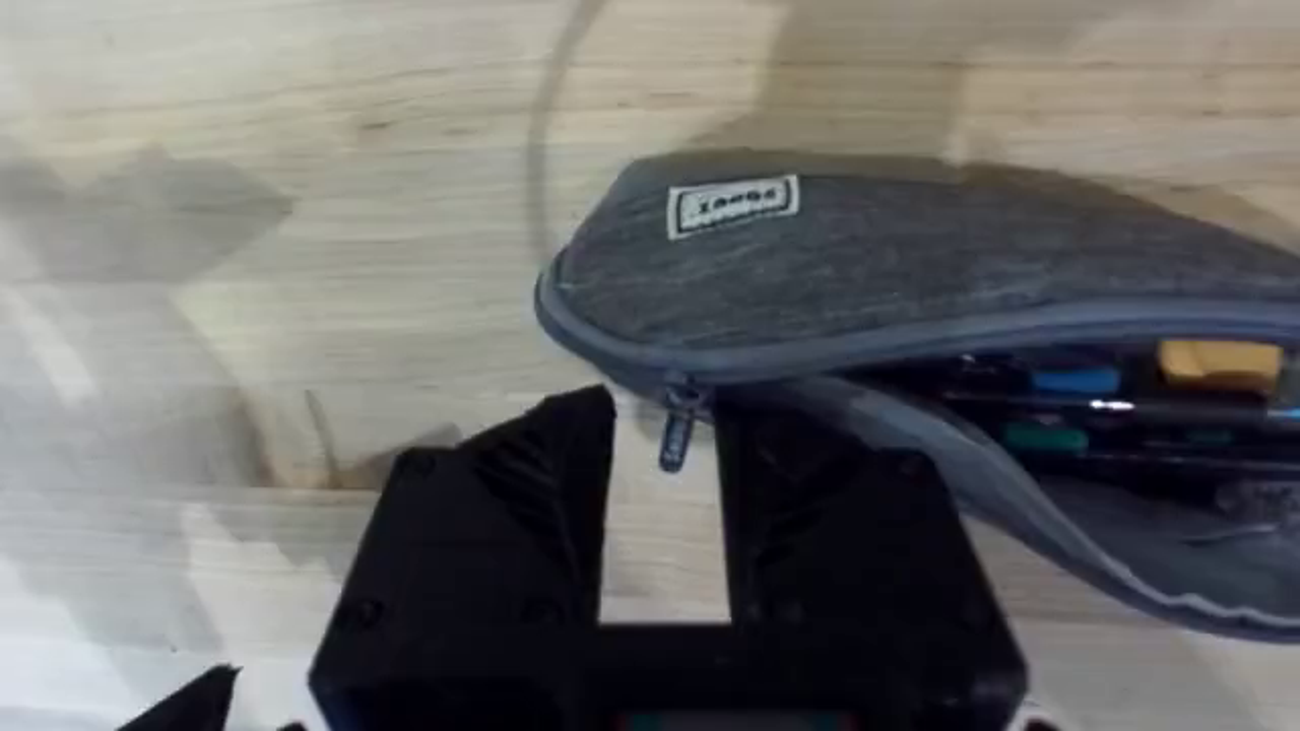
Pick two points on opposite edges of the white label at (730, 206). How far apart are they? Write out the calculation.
Real size ≈ 3.7 cm
Edges: (668, 214), (800, 199)
Apparent size = √((800 − 668)² + (214 − 199)²) = 133 px
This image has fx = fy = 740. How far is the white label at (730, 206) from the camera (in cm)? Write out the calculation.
Distance from the camera = focal length × real size ÷ apparent size = 740 × 3.7 ÷ 133 = 20.6 cm
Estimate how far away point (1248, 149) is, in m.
0.22
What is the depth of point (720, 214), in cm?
20.5
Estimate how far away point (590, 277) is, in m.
0.21
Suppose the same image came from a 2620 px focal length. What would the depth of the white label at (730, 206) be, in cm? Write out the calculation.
Distance from the camera = focal length × real size ÷ apparent size = 2620 × 3.7 ÷ 133 = 72.9 cm
